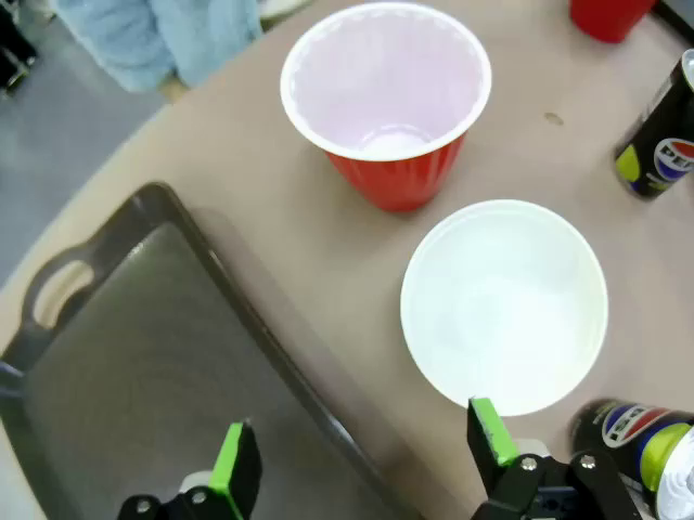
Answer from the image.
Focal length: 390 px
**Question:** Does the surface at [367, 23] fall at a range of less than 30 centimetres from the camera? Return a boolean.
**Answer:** True

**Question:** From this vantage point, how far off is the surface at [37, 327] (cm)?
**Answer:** 25.6 centimetres.

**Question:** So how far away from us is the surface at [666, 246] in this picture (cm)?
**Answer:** 24.1 centimetres.

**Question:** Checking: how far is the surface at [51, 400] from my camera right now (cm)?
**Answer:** 24.3 centimetres.

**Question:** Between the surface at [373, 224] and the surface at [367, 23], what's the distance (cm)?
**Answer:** 12.7 centimetres.

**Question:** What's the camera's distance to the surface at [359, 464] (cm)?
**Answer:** 22.4 centimetres.

